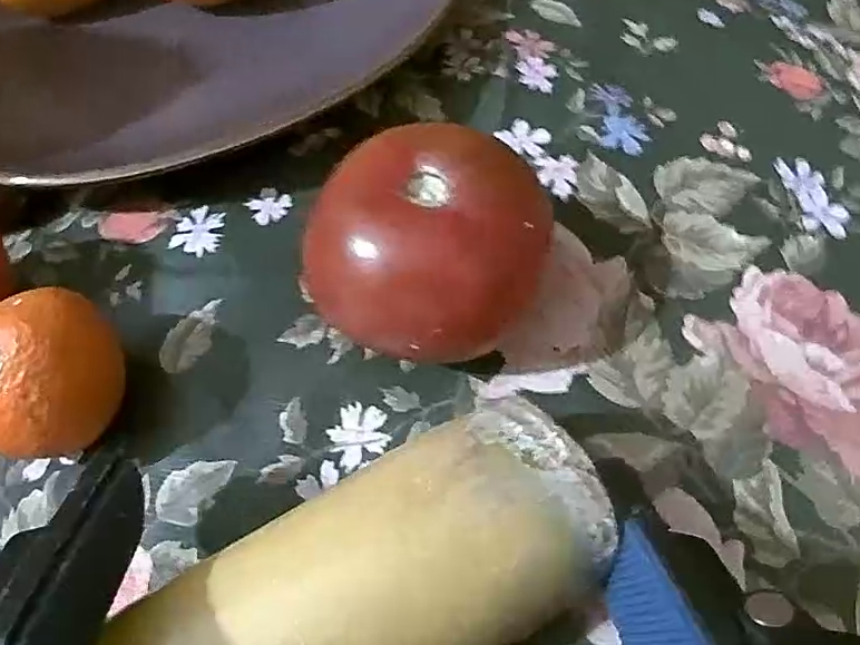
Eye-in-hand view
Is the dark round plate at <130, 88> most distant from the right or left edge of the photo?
Right.

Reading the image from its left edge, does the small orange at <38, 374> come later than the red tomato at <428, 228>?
No.

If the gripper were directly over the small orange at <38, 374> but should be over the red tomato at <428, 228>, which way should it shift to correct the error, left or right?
Right.

